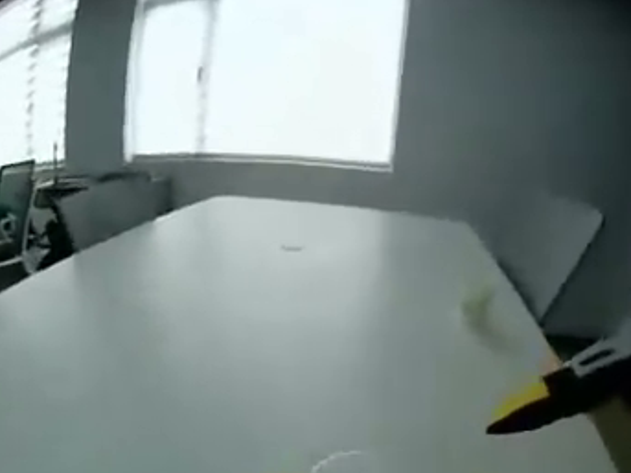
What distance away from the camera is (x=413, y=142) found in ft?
6.047

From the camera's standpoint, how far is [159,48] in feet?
6.875

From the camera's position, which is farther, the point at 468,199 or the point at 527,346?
the point at 468,199

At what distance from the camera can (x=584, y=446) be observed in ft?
1.096

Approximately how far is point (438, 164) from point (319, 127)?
2.079 feet

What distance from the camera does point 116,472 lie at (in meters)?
0.326

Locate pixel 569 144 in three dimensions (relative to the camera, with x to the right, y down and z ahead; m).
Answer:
(1.220, -0.510, 1.609)

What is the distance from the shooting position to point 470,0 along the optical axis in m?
1.567

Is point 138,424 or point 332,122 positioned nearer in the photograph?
point 138,424

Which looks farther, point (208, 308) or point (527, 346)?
point (208, 308)

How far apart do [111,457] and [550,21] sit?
2208mm

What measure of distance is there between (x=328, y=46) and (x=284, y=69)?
25.8 cm

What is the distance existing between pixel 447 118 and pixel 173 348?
5.406 feet

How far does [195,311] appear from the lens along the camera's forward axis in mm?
673

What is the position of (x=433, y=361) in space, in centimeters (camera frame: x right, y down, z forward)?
(17.0, 18.2, 53.1)

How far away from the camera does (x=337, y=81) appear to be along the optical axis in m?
1.891

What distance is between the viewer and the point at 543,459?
0.327 meters

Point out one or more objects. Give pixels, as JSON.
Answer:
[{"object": "windows", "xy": [269, 43]}]
